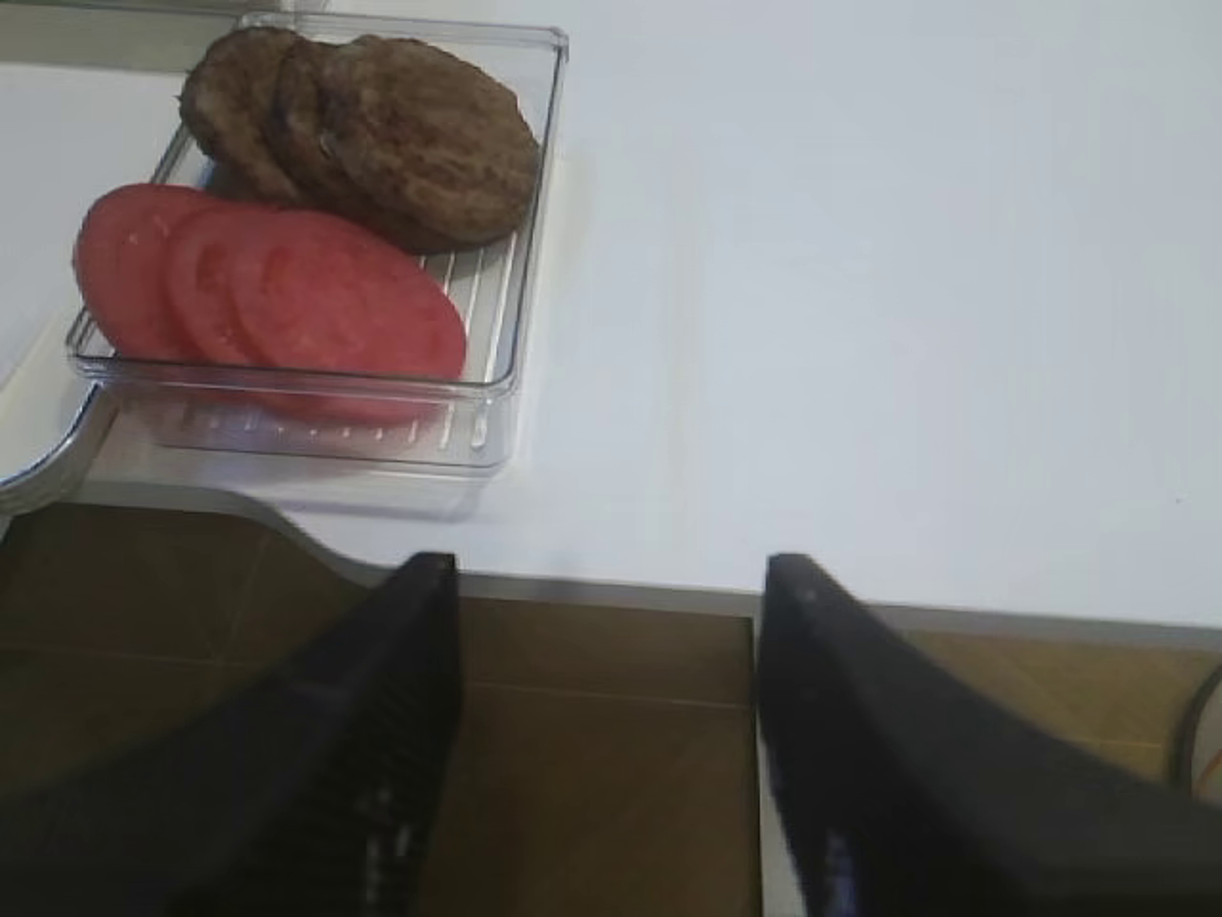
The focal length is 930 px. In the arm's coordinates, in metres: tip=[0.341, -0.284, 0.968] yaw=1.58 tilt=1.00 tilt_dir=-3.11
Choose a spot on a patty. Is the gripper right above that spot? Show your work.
Patty: at (422, 128)
Spot straight below the gripper: (620, 862)
Gap right in the picture ≈ -0.075 m
Gap up in the picture ≈ 0.248 m
Picture right, in the arm's axes = (cos(yaw), sin(yaw)) = (cos(1.58), sin(1.58)) = (-0.009, 1.000)
Picture up, in the arm's axes = (-sin(yaw), cos(yaw)) = (-1.000, -0.009)
Move = gap right · picture right + gap up · picture up = -0.075 · (-0.009, 1.000) + 0.248 · (-1.000, -0.009) = (-0.247, -0.077) m
New position = tip + move = (0.341, -0.284) + (-0.247, -0.077) = (0.094, -0.361) m
Length of the move = √((-0.247)² + (-0.077)²) = 0.259 m
Lined up (within 0.02 m)? 0.259 ≥ 0.02, so no
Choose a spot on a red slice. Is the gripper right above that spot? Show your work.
Red slice: at (128, 224)
Spot straight below the gripper: (620, 862)
Gap right in the picture ≈ -0.151 m
Gap up in the picture ≈ 0.169 m
Picture right, in the arm's axes = (cos(yaw), sin(yaw)) = (cos(1.58), sin(1.58)) = (-0.009, 1.000)
Picture up, in the arm's axes = (-sin(yaw), cos(yaw)) = (-1.000, -0.009)
Move = gap right · picture right + gap up · picture up = -0.151 · (-0.009, 1.000) + 0.169 · (-1.000, -0.009) = (-0.168, -0.153) m
New position = tip + move = (0.341, -0.284) + (-0.168, -0.153) = (0.173, -0.437) m
Length of the move = √((-0.168)² + (-0.153)²) = 0.227 m
Lined up (within 0.02 m)? 0.227 ≥ 0.02, so no
